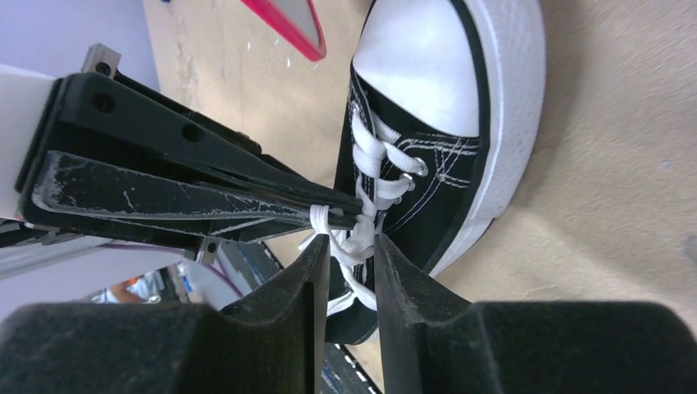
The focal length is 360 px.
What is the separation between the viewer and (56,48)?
59.7 centimetres

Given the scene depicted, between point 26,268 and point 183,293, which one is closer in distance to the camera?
point 26,268

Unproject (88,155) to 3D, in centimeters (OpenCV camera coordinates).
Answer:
(-10.7, -1.9, 14.2)

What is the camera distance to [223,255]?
60.1 centimetres

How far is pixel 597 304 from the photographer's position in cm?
3.4

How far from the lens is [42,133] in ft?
0.45

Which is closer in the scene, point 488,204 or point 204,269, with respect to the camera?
point 488,204

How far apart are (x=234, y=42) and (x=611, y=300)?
1.146 ft

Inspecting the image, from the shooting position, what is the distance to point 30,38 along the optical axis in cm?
57.1

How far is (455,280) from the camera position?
0.20m

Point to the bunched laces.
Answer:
[358,234]

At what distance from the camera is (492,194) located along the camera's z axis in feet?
0.47

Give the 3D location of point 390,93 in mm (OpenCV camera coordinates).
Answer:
(14, -44, 144)

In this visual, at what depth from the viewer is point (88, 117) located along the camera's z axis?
0.440 ft

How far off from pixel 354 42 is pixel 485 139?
0.12 meters

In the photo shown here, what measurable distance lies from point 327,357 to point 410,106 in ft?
1.03

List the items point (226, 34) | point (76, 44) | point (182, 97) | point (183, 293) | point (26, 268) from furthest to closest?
1. point (183, 293)
2. point (26, 268)
3. point (76, 44)
4. point (182, 97)
5. point (226, 34)

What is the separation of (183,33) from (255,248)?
290 millimetres
